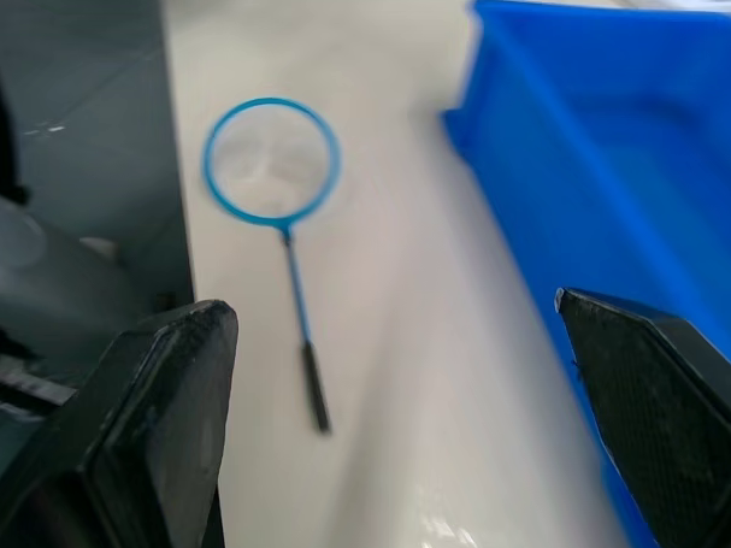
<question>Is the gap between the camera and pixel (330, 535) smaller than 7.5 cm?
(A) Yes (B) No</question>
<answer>B</answer>
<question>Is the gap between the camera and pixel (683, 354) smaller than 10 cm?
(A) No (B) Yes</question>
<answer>B</answer>
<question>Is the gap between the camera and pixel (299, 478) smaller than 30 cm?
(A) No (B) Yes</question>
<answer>B</answer>
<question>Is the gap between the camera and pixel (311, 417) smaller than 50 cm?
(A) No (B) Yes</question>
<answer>B</answer>
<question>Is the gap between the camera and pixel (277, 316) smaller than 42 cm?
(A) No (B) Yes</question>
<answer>B</answer>
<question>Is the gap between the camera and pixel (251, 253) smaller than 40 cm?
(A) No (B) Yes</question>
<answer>B</answer>
